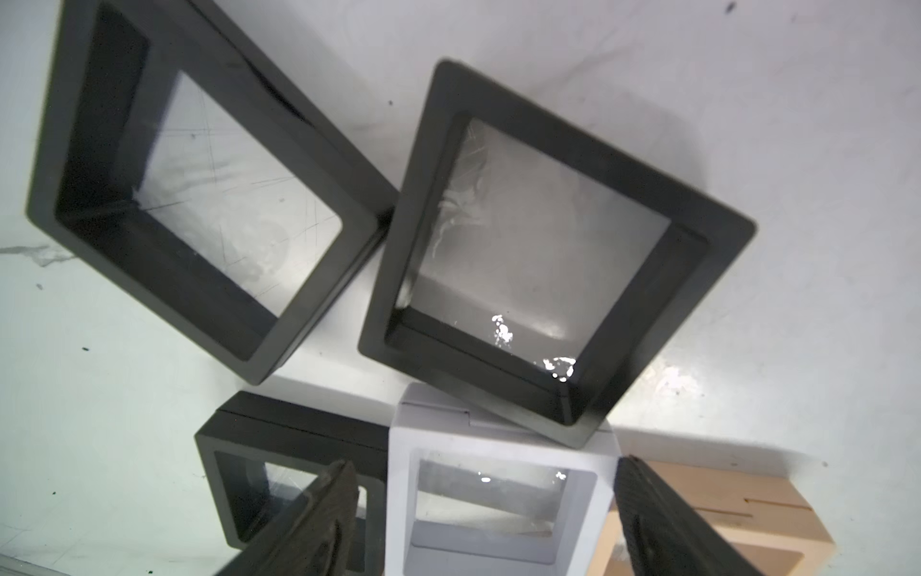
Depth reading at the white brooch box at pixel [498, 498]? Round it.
That's 0.13m.
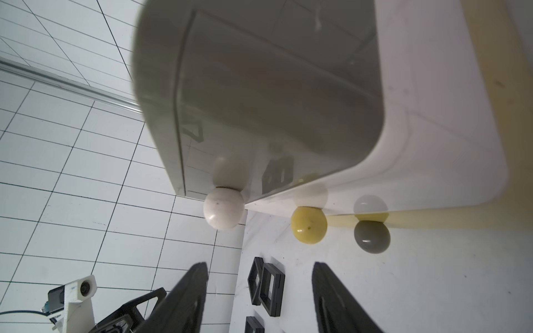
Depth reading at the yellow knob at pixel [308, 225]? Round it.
That's 0.14m.
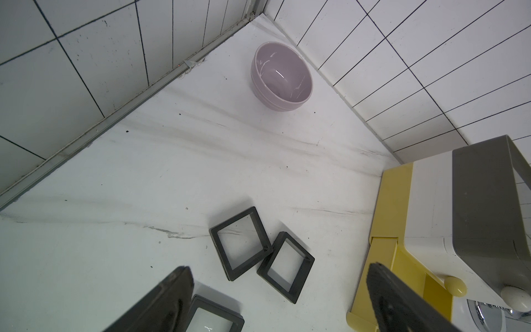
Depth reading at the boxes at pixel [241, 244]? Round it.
That's 0.27m.
